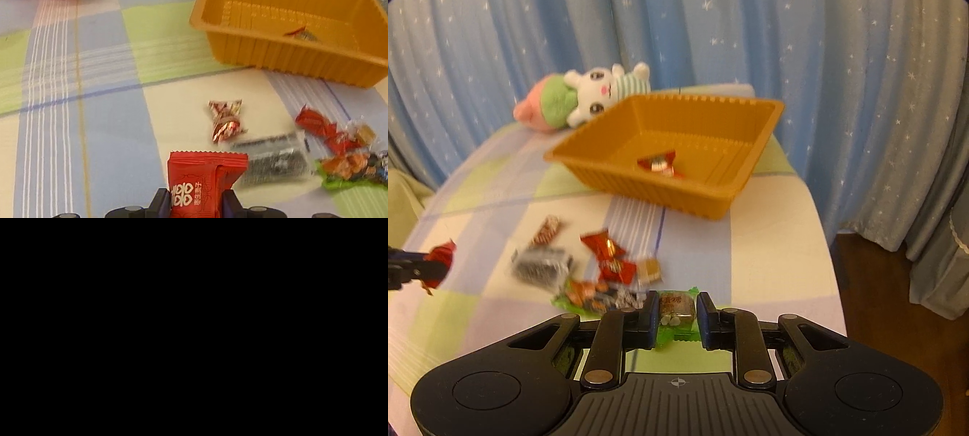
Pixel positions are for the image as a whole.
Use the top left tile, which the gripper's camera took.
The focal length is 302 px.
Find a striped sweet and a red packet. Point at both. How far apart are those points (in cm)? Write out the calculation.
Striped sweet: at (224, 122), depth ≈ 29.5 cm
Red packet: at (201, 202), depth ≈ 13.9 cm
Offset in the image plane ≈ 4.7 cm
Depth offset = 29.5 - 13.9 = 15.6 cm
Distance = √(offset in the image plane² + depth offset²) = √(4.7² + 15.6²) = 16.3 cm
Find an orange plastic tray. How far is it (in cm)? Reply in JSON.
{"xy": [289, 49], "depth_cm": 31.7}
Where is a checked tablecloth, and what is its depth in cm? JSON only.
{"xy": [23, 93], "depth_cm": 32.3}
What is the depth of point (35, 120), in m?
0.300
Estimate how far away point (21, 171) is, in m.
0.260
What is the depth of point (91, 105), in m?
0.317
